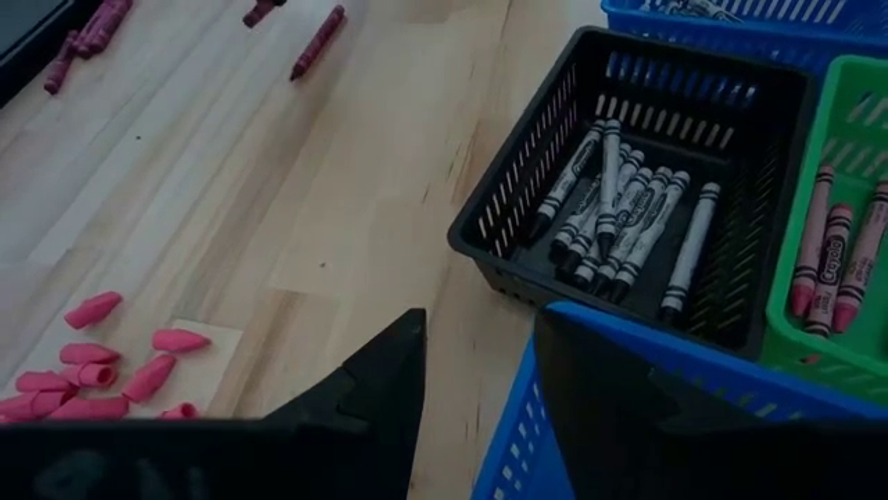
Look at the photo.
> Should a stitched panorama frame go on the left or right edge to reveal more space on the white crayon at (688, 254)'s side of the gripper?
right
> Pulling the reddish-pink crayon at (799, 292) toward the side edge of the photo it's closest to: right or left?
right
